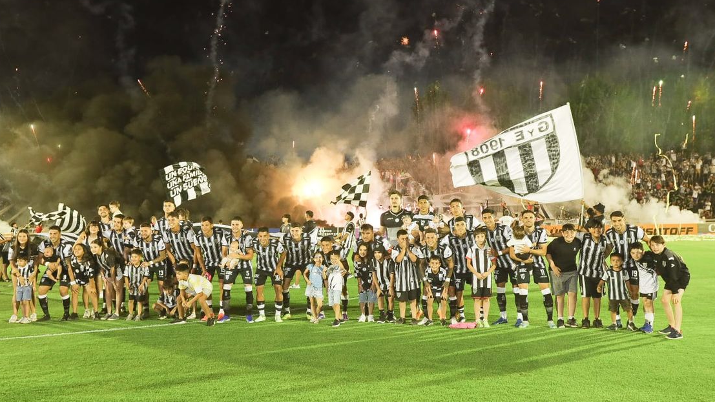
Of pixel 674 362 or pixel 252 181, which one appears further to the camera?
pixel 252 181

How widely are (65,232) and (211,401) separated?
30.5 ft

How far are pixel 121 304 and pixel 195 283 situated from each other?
1.77 metres

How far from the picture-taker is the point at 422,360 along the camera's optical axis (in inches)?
231

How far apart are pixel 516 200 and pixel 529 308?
3288 cm

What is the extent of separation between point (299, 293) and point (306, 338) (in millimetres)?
4995

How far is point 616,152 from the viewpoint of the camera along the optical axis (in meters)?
46.6

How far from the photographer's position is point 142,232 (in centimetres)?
919

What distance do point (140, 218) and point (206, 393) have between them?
3048 centimetres

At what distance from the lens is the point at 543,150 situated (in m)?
7.98

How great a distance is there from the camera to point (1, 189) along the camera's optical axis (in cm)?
4277

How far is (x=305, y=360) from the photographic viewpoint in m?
5.91

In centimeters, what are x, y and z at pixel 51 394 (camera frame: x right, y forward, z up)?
(-284, 475, -180)

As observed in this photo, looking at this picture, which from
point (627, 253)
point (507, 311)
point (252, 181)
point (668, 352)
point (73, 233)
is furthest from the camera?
point (252, 181)

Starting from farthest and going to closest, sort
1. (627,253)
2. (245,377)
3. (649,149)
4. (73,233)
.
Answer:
1. (649,149)
2. (73,233)
3. (627,253)
4. (245,377)

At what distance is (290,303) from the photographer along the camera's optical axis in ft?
35.2

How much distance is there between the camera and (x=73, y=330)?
25.9ft

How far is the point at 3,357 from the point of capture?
615cm

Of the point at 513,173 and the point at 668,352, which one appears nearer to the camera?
the point at 668,352

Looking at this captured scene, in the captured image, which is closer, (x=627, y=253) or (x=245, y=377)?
(x=245, y=377)

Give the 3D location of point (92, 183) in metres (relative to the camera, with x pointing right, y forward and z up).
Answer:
(-16.69, 32.32, 1.08)

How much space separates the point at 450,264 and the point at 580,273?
1.92m

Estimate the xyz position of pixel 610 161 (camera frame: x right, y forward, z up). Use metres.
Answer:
(21.62, 44.83, 3.40)
